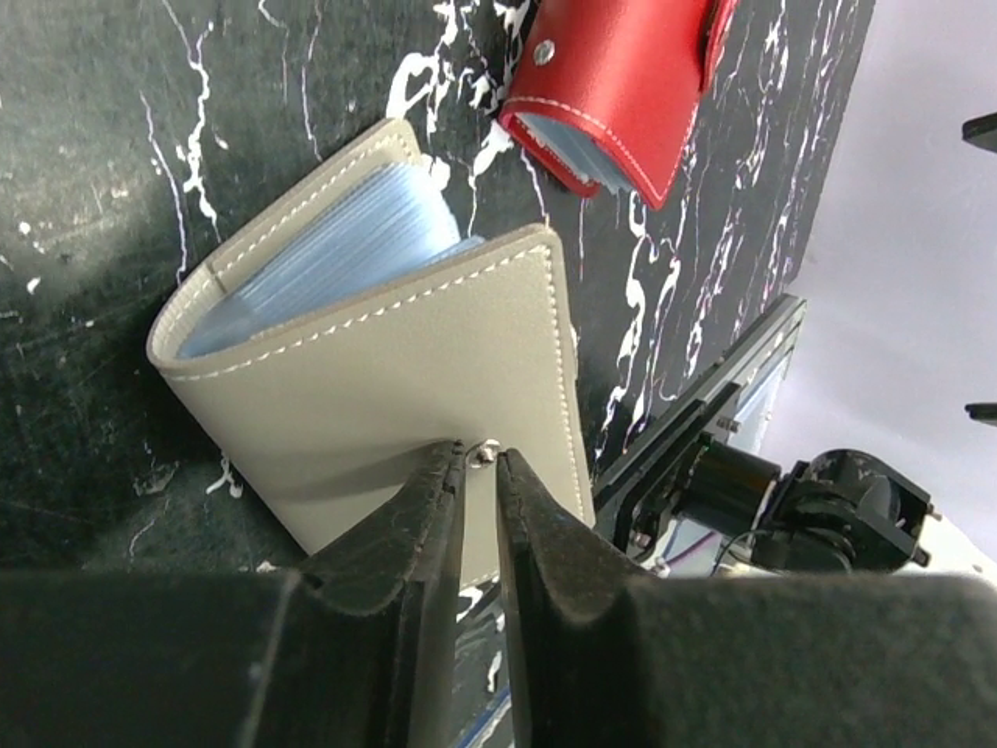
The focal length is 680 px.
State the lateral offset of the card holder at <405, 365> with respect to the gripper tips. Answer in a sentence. The sideways correction needed to align the end effector with the card holder at <405, 365> is 1.3 cm to the left.
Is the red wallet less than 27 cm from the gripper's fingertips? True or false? true
